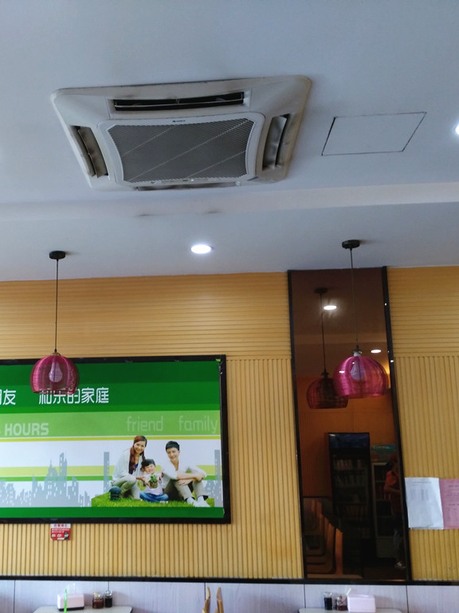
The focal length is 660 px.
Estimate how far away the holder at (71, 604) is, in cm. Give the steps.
Opposite edges: (56, 602), (84, 601)
Real size ≈ 17.4 cm
Apparent size = √((84 - 56)² + (602 - 601)²) = 28 px
Depth = focal length · real size / apparent size = 660 · 17.4 / 28 = 410.1 cm
